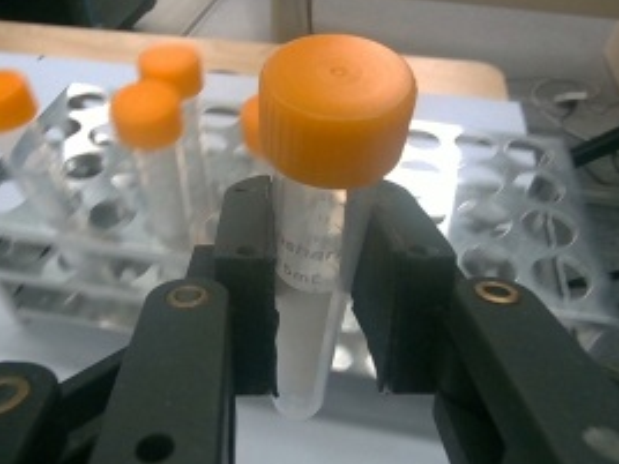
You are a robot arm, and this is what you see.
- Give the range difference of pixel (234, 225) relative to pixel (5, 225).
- about -98 millimetres
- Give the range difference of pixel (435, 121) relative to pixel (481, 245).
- about 185 millimetres
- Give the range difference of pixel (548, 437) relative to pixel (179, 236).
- about -130 millimetres
